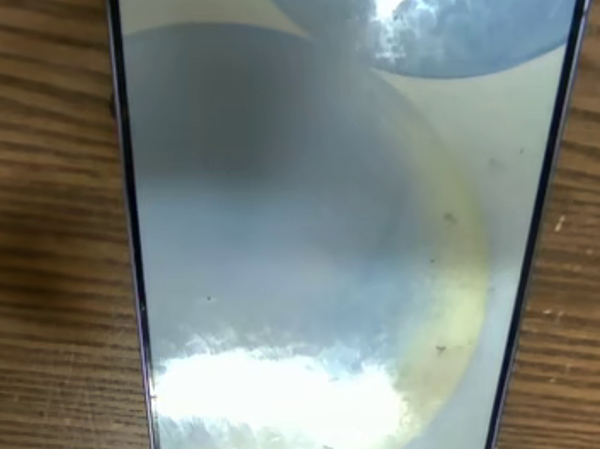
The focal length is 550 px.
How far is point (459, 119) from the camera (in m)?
0.097
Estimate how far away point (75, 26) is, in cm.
9.2
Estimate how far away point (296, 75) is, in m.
0.092
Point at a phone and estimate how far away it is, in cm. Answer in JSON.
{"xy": [342, 118], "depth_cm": 9.5}
